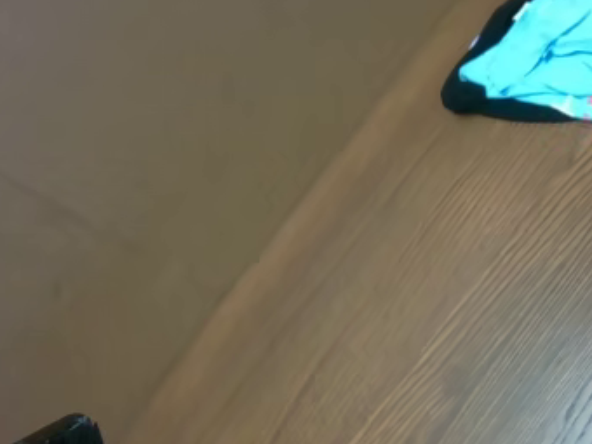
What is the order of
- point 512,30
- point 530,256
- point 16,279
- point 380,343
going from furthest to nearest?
point 16,279 > point 512,30 > point 380,343 > point 530,256

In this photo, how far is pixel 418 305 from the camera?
63.8 cm

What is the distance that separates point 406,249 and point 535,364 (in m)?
0.231

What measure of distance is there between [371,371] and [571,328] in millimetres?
234

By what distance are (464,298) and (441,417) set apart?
129mm

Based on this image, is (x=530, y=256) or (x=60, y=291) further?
(x=60, y=291)

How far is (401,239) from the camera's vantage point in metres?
0.712

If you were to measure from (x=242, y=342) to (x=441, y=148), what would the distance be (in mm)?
395

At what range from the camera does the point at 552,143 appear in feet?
2.022

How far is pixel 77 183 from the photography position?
2.482 feet

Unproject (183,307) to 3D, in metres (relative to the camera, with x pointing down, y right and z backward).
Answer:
(0.132, -0.169, -0.893)

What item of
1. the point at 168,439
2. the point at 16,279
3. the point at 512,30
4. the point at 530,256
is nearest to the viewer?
the point at 530,256

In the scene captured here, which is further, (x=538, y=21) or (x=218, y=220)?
(x=218, y=220)

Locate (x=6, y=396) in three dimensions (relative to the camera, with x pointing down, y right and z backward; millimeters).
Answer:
(240, -395, -820)

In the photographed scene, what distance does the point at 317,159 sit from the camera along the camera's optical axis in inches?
35.43

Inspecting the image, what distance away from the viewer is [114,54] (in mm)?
718

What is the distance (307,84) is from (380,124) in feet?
0.410

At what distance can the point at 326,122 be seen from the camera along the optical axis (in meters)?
0.882

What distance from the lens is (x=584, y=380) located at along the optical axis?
467 millimetres

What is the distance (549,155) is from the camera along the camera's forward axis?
0.612 m

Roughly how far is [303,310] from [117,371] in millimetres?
318

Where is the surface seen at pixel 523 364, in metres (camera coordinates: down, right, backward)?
(0.137, 0.218, -0.515)
